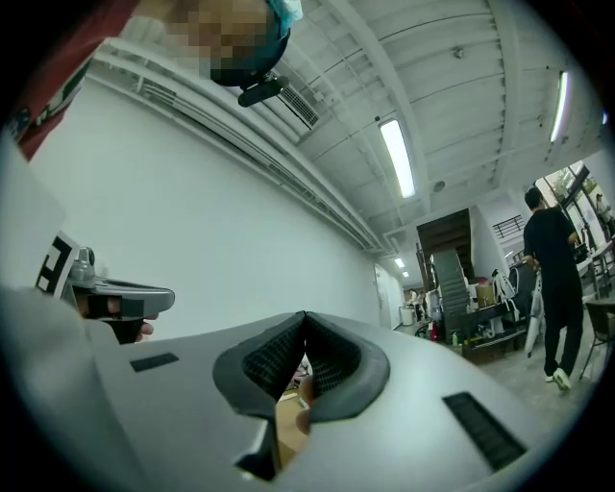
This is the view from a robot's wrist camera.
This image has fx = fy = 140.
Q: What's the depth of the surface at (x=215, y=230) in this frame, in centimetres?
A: 101.2
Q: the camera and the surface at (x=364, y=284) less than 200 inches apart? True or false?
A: True
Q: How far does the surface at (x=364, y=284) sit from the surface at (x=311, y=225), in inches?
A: 74.4
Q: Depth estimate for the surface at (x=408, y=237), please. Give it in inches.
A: 116.8
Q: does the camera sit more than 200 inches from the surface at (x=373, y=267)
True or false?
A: False
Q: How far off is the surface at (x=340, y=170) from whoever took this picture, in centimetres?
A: 185.2
